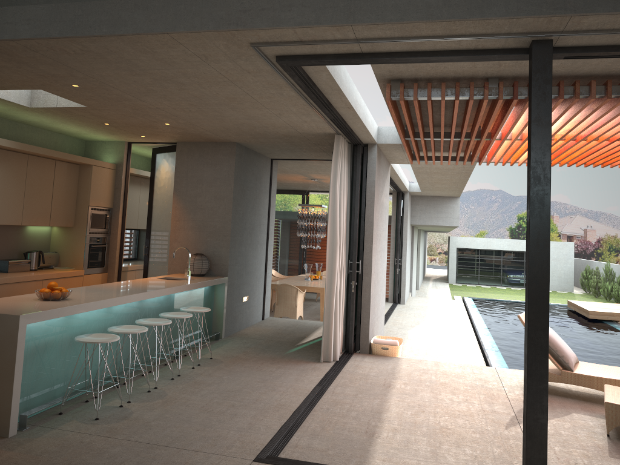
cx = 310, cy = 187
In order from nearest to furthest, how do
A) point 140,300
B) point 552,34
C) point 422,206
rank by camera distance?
point 552,34
point 140,300
point 422,206

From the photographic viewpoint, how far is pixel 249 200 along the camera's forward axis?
29.1ft

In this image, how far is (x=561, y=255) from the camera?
99.5 ft

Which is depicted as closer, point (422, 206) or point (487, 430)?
point (487, 430)

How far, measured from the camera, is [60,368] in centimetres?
476

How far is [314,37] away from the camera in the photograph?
11.8ft

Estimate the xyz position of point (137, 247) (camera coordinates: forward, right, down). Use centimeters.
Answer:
(1070, -344, 121)

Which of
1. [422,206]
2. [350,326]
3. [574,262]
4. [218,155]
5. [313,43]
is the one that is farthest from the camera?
[574,262]

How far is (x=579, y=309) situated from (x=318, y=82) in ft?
44.8

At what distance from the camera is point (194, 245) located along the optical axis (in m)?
8.22

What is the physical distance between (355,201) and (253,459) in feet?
13.8

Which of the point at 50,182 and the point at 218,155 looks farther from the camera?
the point at 218,155

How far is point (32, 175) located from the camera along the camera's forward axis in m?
7.20

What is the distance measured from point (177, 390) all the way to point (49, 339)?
4.46ft

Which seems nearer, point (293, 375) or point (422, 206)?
point (293, 375)

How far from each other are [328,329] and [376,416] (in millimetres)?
1985

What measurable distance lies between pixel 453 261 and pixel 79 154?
26485mm

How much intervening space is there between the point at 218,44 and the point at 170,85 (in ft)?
4.52

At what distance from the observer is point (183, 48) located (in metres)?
3.98

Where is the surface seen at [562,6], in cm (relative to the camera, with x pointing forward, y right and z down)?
(306, 145, -104)

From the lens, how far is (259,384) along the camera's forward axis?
5670 millimetres

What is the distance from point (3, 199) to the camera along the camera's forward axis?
673 cm

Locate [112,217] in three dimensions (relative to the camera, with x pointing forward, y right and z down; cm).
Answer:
(860, -318, 47)
